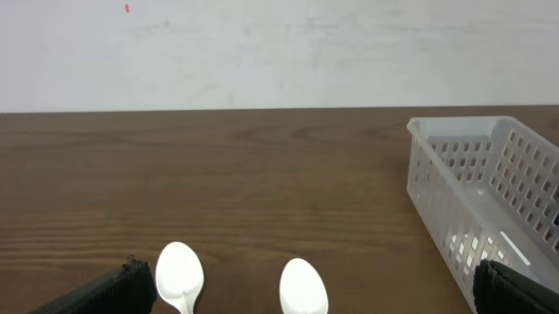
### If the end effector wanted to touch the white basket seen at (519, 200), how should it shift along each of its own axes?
right: 22.9 centimeters, down: 13.3 centimeters, forward: 24.4 centimeters

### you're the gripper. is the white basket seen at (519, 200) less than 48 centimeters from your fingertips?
yes

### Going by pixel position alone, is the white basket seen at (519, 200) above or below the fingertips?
above

